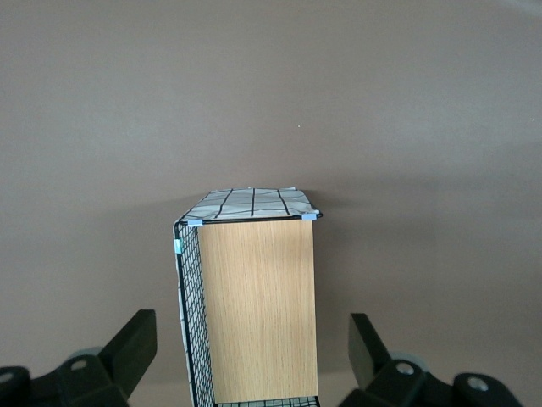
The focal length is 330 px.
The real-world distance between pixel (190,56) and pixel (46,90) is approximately 23.7 centimeters.
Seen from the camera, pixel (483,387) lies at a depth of 8.9 centimeters.
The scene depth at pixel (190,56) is 51.5 centimeters.
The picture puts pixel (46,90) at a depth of 51.9 centimeters.
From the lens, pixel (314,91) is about 53.0 centimeters away.
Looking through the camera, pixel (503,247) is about 58.1 centimeters away.
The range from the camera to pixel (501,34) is 52.5 centimeters.
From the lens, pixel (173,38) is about 51.1 centimeters away.
